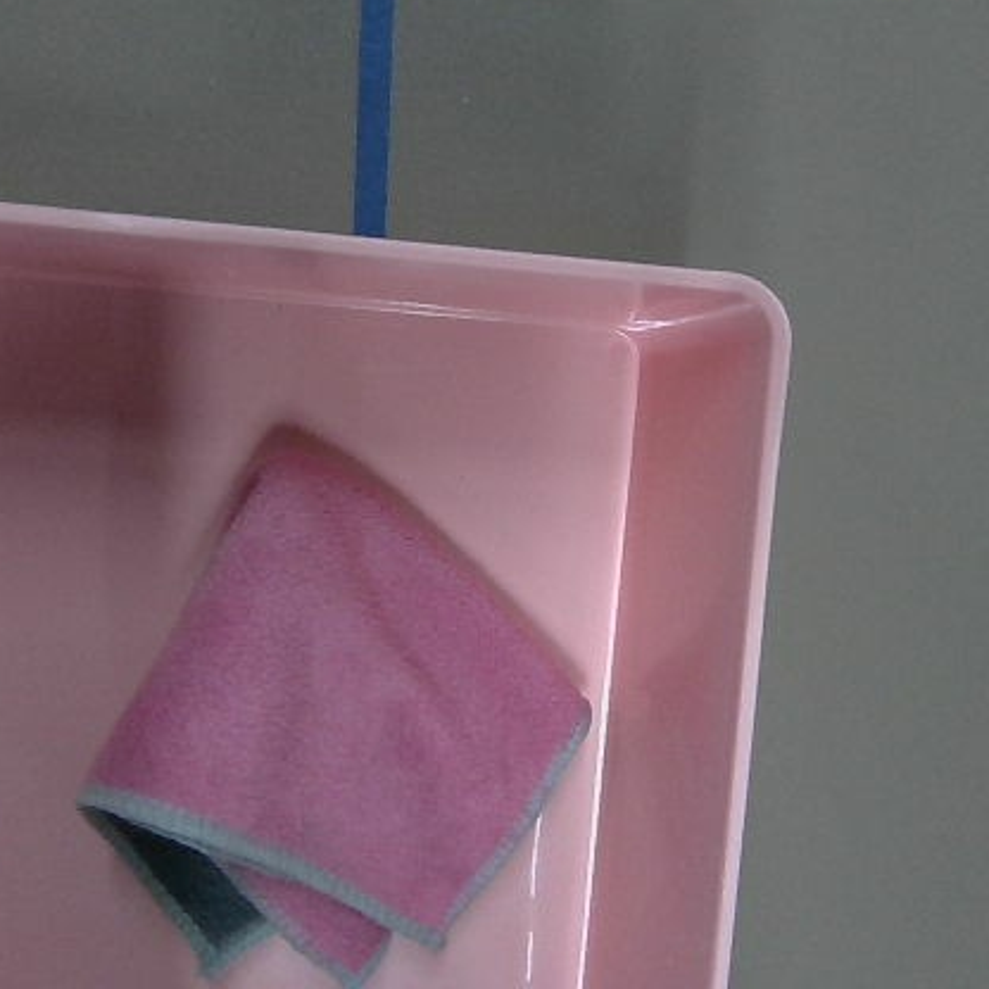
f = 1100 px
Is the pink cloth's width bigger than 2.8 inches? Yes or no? yes
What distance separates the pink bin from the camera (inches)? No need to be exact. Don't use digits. thirteen inches
